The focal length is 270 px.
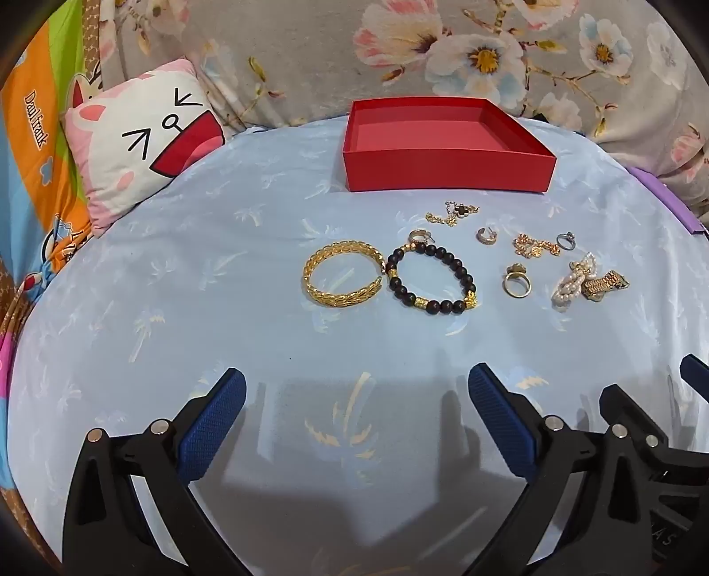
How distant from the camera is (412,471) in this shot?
101 millimetres

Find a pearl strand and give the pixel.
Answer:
(572, 284)

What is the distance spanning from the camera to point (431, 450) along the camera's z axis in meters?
0.11

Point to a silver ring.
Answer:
[566,240]

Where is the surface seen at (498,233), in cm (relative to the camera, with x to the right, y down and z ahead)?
(12.7, -4.8, 21.3)

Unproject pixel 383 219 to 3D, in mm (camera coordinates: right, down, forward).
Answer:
(27, -62, 240)

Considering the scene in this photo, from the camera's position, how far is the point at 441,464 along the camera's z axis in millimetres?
101

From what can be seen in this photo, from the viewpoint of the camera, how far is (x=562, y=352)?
12.8cm

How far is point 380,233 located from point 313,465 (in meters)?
0.18

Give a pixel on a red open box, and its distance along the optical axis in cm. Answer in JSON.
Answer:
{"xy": [448, 166], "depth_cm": 24.9}

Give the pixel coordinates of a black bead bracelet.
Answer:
(430, 280)

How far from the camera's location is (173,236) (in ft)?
0.89

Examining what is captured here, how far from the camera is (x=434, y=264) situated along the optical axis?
0.19 meters

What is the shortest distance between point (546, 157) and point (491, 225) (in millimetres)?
122

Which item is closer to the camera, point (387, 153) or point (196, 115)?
point (387, 153)

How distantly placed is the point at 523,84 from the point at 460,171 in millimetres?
424

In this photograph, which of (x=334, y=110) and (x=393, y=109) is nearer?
(x=393, y=109)

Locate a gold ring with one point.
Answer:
(516,282)

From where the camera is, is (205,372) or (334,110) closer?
(205,372)

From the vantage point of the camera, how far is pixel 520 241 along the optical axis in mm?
201

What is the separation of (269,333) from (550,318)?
184 mm

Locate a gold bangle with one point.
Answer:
(341,278)

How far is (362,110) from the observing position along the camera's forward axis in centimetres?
40.5
